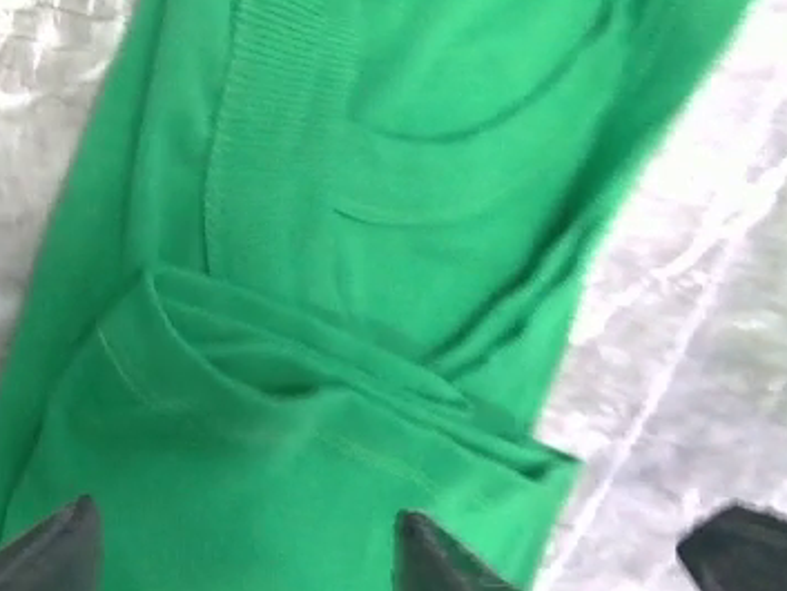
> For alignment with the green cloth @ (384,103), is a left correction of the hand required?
no
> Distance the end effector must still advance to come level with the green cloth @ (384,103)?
approximately 13.6 centimetres
